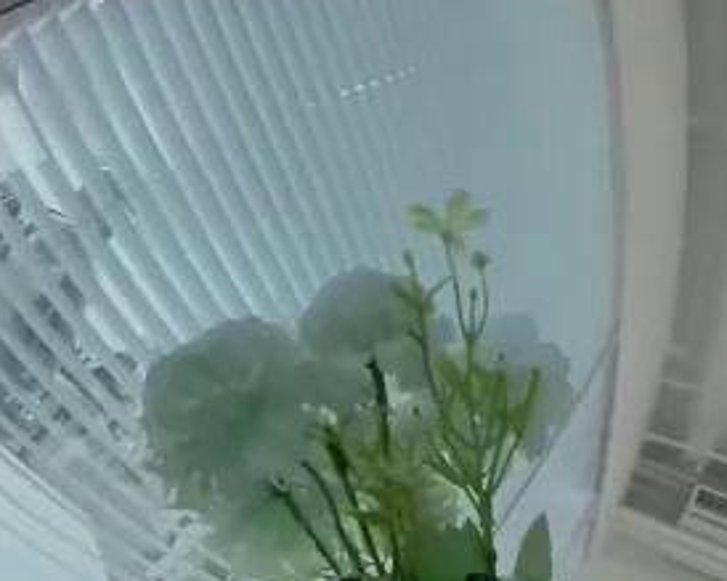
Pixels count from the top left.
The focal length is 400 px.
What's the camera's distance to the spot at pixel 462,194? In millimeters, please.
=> 522 millimeters from the camera.
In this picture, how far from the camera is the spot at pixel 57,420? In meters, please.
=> Looks like 0.262 meters.
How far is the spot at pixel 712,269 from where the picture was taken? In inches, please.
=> Looks like 75.4 inches.
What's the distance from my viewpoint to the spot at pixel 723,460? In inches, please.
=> Roughly 85.5 inches from the viewpoint.
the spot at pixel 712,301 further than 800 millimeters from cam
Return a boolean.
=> true
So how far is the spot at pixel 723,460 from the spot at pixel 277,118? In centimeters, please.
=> I get 364.0 centimeters.
